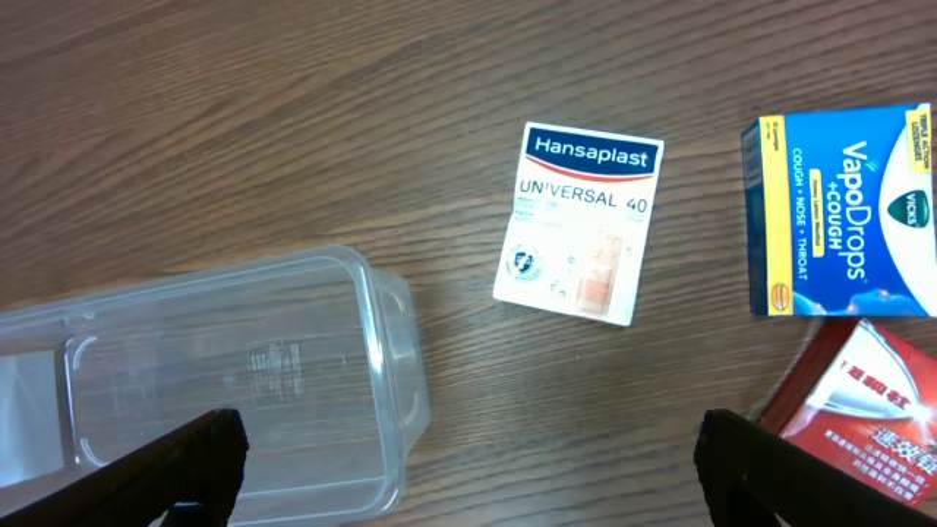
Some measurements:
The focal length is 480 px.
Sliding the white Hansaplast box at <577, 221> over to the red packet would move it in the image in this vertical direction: down.
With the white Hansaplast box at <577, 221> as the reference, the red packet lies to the right in the picture.
